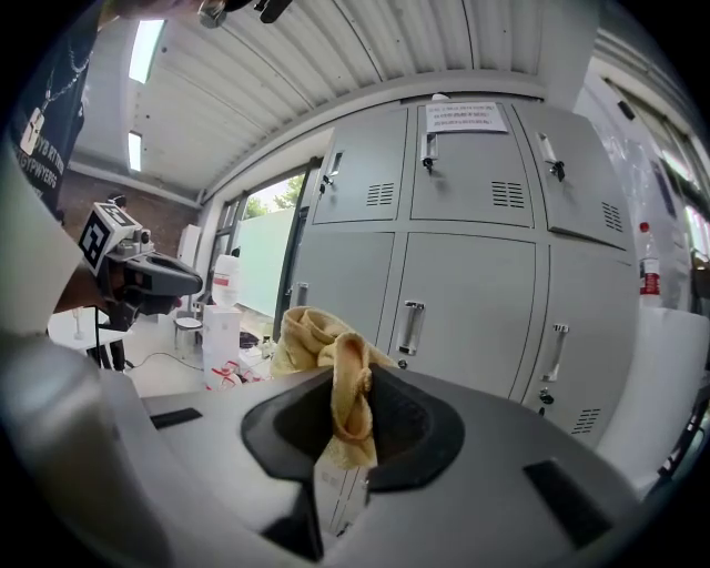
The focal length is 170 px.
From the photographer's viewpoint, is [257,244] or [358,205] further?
[257,244]

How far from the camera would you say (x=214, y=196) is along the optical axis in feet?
8.784

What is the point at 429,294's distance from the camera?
313 millimetres

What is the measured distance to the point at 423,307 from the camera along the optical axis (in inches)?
12.44

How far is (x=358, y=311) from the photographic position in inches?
14.81

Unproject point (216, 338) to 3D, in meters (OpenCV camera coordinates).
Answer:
(-1.294, 0.537, 1.237)

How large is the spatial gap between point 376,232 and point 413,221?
0.088 m

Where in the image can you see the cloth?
[352, 391]

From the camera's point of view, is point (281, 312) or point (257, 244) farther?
point (257, 244)

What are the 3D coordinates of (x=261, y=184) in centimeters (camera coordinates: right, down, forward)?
(-151.9, -153.7, 223.7)

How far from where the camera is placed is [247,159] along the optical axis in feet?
5.793

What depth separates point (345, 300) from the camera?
394 mm

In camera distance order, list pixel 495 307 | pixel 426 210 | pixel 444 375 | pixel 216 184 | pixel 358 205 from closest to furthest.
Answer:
pixel 495 307
pixel 444 375
pixel 426 210
pixel 358 205
pixel 216 184

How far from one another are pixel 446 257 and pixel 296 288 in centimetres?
38.3

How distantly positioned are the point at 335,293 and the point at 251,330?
213.3 cm

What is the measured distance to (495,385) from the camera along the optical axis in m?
0.228

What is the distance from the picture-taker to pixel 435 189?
0.330 m

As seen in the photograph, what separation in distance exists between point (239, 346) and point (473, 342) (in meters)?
1.927
